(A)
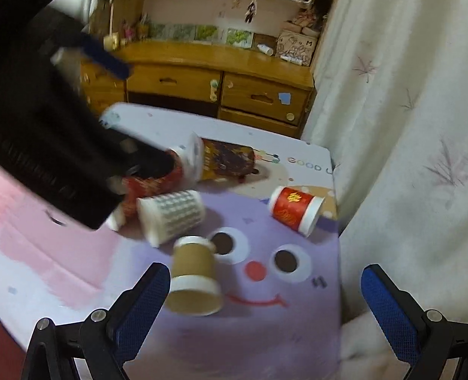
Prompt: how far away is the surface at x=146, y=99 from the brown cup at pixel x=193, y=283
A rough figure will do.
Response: 1.32 metres

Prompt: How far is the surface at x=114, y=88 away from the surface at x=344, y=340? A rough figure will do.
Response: 1.60 metres

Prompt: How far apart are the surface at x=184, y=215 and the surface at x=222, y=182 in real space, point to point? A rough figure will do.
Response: 0.14 metres

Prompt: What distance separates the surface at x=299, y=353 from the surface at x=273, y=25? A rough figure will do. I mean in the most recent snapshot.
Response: 1.88 metres

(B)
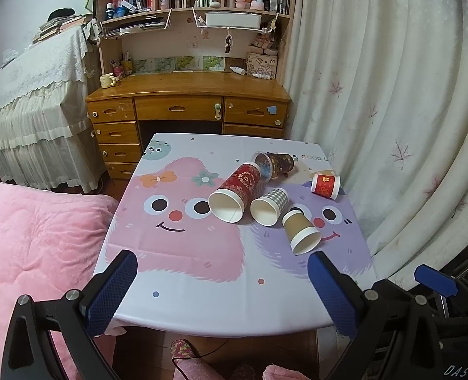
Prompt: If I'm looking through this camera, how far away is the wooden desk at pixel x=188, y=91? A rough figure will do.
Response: 1.20 metres

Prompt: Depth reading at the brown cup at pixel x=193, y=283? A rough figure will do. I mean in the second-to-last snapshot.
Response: 0.27 metres

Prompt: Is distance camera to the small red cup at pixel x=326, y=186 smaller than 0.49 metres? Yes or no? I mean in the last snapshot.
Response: no

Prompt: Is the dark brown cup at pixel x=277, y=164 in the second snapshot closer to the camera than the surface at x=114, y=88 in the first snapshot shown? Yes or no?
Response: yes

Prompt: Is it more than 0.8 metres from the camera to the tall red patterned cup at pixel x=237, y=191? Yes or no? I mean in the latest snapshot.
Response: no

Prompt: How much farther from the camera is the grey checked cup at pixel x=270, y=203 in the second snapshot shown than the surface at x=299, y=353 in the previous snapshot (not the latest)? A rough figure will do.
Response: 0.26 metres

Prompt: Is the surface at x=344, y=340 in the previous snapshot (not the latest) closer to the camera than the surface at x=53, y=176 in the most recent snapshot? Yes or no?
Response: yes

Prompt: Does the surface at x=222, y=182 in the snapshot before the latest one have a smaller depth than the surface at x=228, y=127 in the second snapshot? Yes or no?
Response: yes

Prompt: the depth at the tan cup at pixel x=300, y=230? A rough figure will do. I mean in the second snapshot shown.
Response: 0.50 metres

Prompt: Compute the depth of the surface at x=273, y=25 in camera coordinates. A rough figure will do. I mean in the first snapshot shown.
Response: 1.42 metres

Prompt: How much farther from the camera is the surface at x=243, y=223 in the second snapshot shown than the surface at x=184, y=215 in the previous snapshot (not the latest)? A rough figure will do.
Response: 0.20 metres

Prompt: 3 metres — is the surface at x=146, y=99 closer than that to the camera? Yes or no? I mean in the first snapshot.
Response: yes

